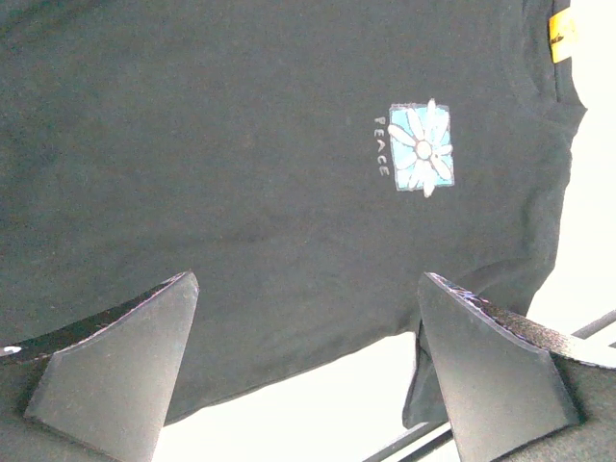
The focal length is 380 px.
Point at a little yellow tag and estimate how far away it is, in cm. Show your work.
Position in the image: (563, 31)
Edges: (550, 37), (576, 33)
Size in the image = √((576 − 550)² + (37 − 33)²) = 26 px
Physical size ≈ 2.6 cm
Distance = focal length × physical size ÷ size in the image = 380 × 2.6 ÷ 26 = 38.0 cm
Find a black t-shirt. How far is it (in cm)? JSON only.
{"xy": [311, 154], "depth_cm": 29.1}
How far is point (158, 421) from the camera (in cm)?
11.3
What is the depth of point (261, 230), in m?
0.280
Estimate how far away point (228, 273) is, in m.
0.272
